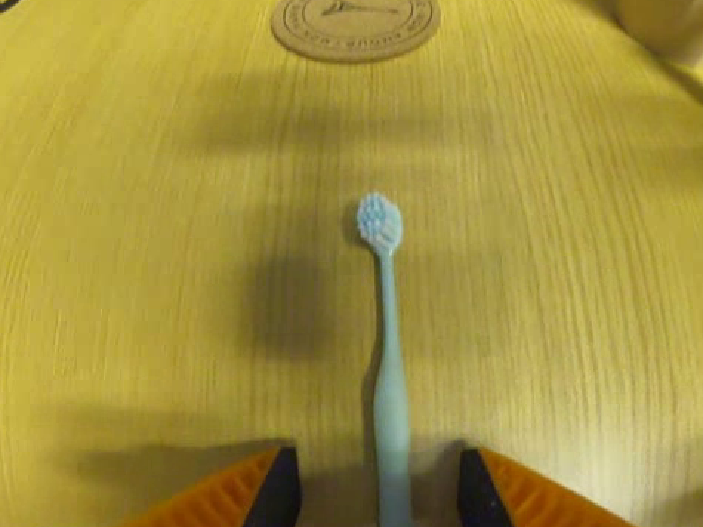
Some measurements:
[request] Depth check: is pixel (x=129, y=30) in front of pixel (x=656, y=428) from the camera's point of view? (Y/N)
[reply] N.
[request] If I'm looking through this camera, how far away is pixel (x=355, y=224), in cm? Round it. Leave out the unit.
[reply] 17
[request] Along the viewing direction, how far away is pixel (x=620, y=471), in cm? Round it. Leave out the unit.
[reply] 13
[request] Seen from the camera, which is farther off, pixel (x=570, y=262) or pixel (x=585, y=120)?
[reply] pixel (x=585, y=120)
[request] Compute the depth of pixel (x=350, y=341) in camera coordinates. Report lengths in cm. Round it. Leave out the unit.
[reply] 16
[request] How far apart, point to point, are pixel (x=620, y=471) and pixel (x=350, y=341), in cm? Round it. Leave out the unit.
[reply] 11
